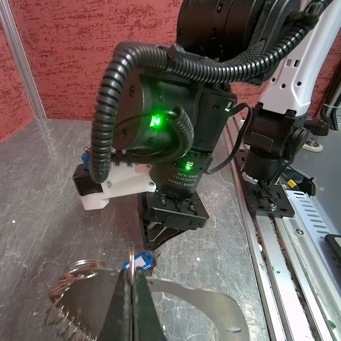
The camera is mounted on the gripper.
pixel [284, 251] distance to camera: 33.8 cm
pixel [78, 133] distance to camera: 60.3 cm
pixel [150, 238] distance to camera: 25.3 cm
pixel [210, 326] distance to camera: 24.7 cm
pixel [42, 179] distance to camera: 41.9 cm
pixel [306, 62] distance to camera: 30.9 cm
